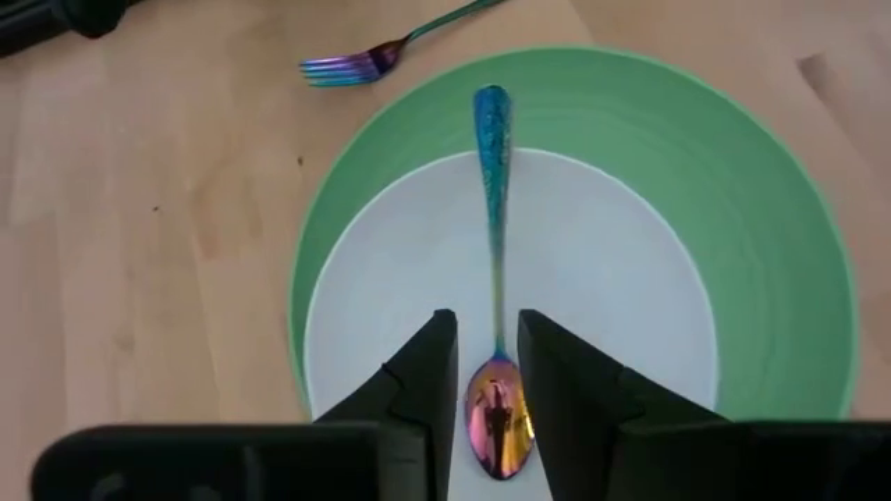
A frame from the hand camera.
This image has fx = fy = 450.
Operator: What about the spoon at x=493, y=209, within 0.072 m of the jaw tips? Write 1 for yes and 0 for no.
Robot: 0
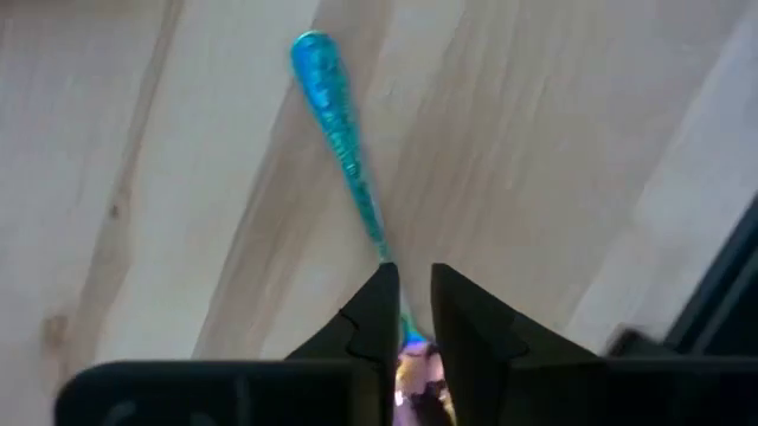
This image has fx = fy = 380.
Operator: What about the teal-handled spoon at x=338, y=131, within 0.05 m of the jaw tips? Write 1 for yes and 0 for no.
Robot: 0
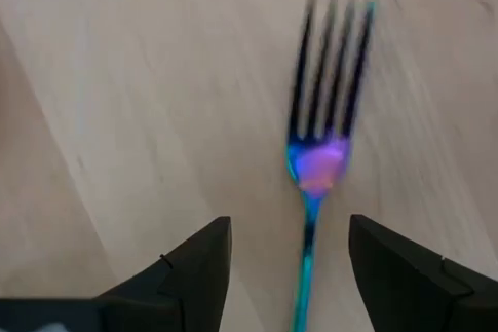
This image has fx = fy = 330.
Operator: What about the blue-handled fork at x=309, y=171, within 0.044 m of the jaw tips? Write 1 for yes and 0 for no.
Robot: 1
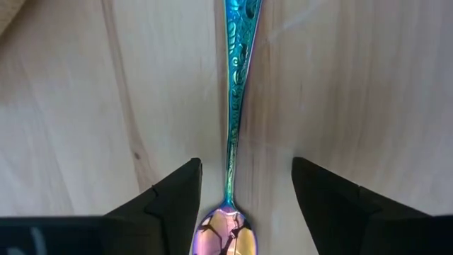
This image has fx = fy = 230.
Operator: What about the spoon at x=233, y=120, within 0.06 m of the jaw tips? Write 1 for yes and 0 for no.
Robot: 1
